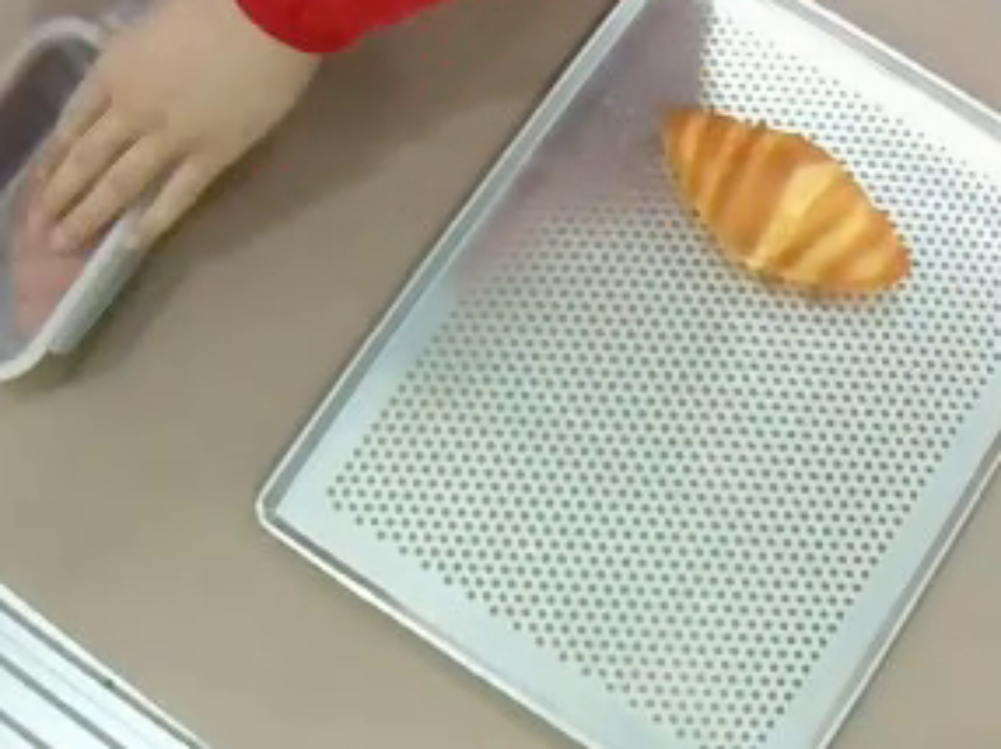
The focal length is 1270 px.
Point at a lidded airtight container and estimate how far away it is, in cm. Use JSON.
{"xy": [12, 239], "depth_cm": 64.5}
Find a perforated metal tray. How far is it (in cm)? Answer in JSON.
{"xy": [621, 505], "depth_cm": 63.9}
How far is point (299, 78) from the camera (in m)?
0.55
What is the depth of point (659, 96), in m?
0.67
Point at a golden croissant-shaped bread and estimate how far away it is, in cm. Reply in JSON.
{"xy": [782, 201], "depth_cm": 61.2}
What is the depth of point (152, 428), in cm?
65.1
